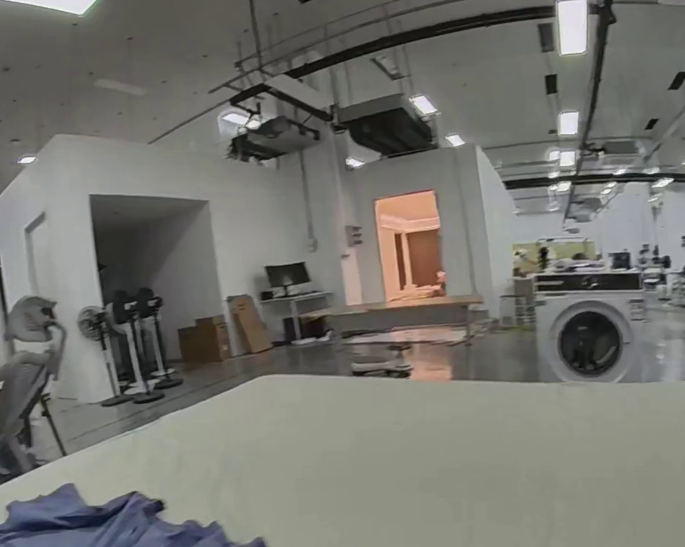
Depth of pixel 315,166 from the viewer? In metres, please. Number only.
7.494
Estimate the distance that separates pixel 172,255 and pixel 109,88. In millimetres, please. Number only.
3860
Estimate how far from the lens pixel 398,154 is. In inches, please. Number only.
296.2
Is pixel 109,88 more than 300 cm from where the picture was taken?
yes
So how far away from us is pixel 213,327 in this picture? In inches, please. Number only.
224.2
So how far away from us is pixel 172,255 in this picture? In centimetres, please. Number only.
627.1
